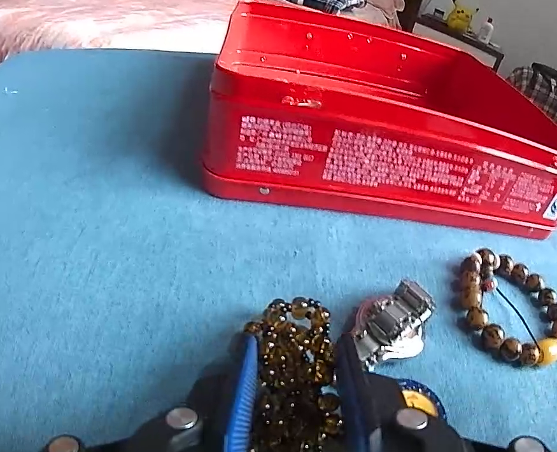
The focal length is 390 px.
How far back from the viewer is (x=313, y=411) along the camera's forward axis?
0.11 metres

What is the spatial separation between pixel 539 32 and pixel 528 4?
0.17m

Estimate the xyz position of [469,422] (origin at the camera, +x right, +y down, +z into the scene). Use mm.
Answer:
(74, 76, 125)

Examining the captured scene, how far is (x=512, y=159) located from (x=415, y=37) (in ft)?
0.73

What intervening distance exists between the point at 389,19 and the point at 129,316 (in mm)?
2035

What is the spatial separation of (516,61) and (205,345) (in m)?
2.45

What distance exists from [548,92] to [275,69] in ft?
6.38

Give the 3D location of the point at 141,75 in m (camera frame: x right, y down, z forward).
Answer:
(-0.123, -0.136, 0.318)

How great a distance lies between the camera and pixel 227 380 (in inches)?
3.40

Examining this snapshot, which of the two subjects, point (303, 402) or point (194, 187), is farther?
point (194, 187)

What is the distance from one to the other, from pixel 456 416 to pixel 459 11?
2.06 m

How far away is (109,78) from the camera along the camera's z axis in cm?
30.6

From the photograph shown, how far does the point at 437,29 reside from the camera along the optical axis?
5.491 feet

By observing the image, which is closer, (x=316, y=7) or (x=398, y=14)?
(x=316, y=7)

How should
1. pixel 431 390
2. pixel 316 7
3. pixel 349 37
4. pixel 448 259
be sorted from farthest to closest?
pixel 316 7
pixel 349 37
pixel 448 259
pixel 431 390

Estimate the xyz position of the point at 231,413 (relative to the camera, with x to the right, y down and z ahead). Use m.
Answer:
(-0.010, 0.038, 0.074)

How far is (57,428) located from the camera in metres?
0.10

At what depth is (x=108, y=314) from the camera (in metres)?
0.14

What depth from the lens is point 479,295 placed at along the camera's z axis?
16.6cm

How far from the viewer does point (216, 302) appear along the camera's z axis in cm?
15.1

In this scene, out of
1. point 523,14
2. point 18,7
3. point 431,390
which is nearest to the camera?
point 431,390

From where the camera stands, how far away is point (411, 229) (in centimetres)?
21.2

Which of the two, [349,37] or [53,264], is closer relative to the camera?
[53,264]
